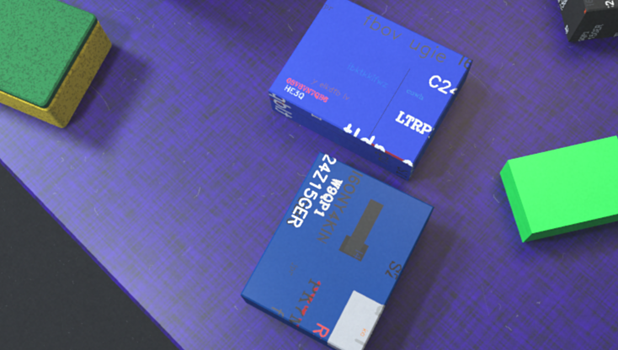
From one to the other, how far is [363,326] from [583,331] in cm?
11.9

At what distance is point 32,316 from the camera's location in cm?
111.0

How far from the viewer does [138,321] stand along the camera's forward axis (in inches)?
43.38

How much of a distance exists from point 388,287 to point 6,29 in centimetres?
26.0

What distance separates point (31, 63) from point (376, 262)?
0.726 feet

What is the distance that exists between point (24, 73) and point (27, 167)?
5.7 cm

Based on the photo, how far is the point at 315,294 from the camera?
0.382 metres

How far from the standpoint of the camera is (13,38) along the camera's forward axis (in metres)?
0.426

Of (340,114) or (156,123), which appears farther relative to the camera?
(156,123)

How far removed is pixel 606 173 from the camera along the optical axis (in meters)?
0.404

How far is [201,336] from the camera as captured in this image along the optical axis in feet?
1.330

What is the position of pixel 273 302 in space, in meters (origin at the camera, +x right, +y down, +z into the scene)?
(-0.018, 0.064, 0.382)

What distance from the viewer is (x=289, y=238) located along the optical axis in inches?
15.42

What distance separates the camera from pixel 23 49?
42.4 centimetres

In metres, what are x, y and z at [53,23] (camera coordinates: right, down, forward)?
(-0.146, -0.086, 0.428)

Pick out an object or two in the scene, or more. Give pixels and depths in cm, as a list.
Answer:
- block (570, 188): 40.2 cm
- box (337, 256): 38.8 cm

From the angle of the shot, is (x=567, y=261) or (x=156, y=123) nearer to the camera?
(x=567, y=261)
